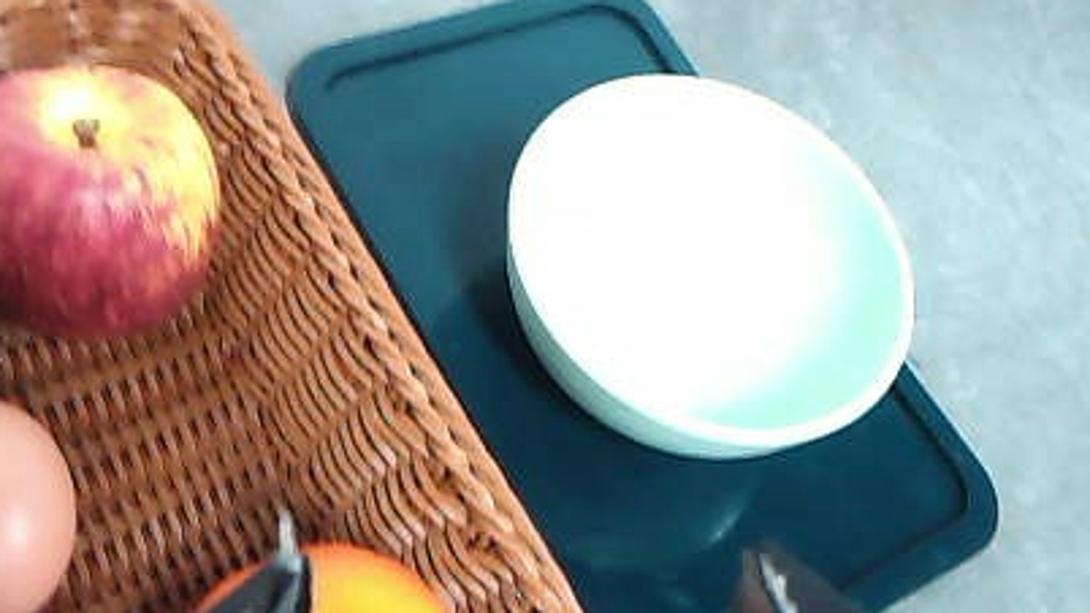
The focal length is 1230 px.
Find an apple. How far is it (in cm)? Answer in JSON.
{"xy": [85, 191], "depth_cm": 32.2}
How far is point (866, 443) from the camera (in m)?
0.445
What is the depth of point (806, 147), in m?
0.440
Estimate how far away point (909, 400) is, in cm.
45.6
